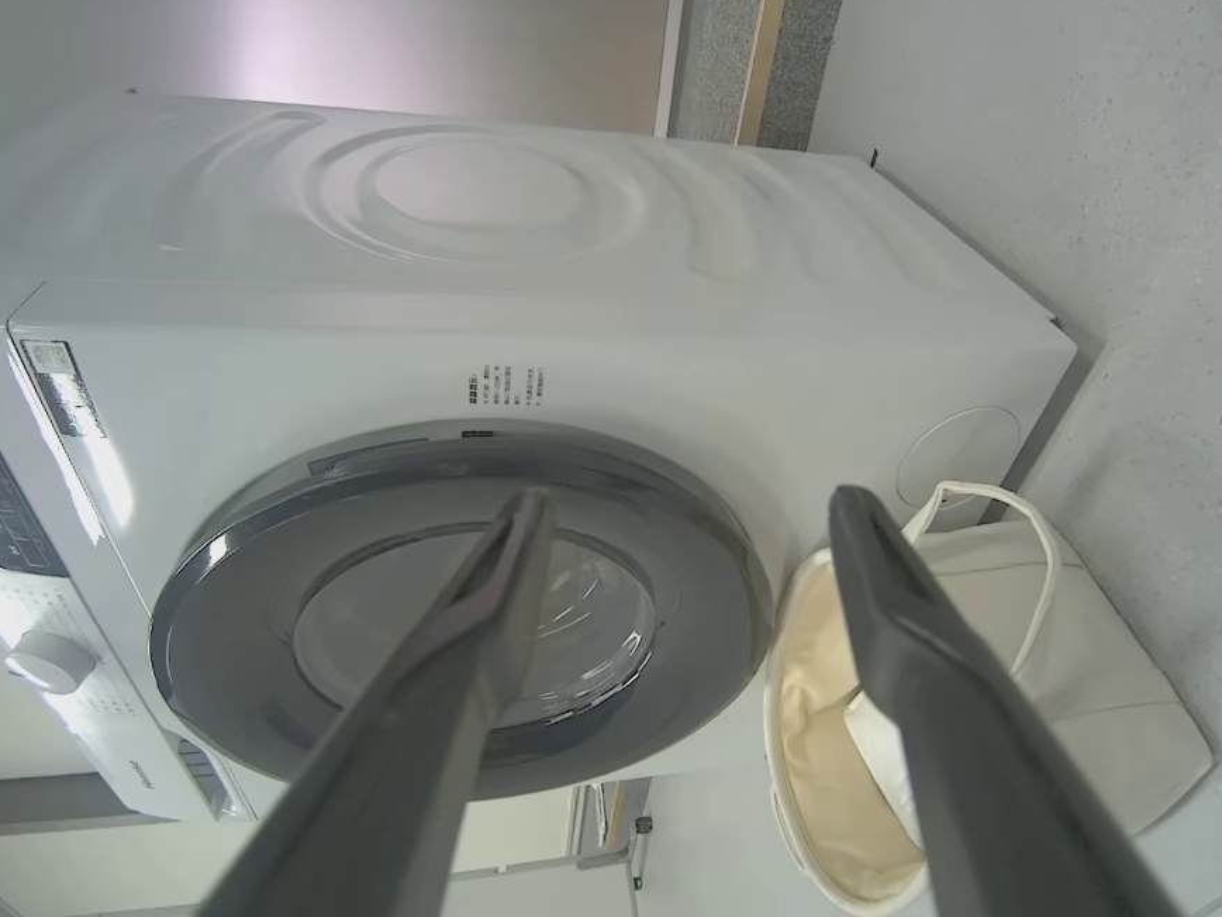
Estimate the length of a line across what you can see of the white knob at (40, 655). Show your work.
Physical span ≈ 5.3 cm
Edge pixels: (18, 642), (82, 680)
Span in pixels = √((82 - 18)² + (680 - 642)²) = 74 px
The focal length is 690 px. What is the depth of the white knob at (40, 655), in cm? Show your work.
Distance from the camera = focal length × physical span / span in pixels = 690 × 5.3 / 74 = 49.4 cm
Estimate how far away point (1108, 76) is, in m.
0.54
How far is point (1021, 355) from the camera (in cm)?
53.3
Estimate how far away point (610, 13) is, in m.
1.23
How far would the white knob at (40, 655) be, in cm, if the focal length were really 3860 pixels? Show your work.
Distance from the camera = focal length × physical span / span in pixels = 3860 × 5.3 / 74 = 276.5 cm
